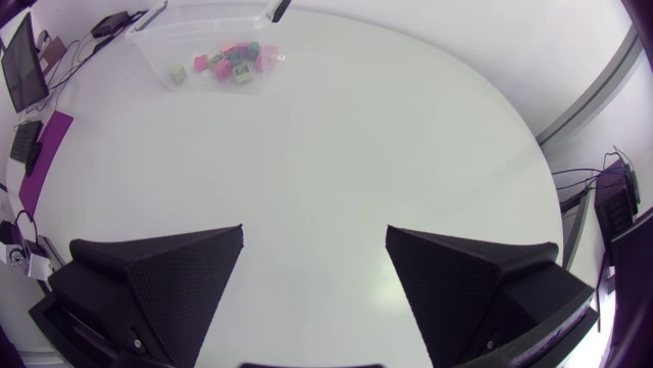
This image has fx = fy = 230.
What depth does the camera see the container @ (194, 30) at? That's 253 millimetres.
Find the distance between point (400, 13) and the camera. Depth: 521 millimetres.
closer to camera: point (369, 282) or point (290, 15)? The nearer one is point (369, 282).
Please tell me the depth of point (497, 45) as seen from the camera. Around 463 millimetres.
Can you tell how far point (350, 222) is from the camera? Point (350, 222) sits about 326 millimetres away.
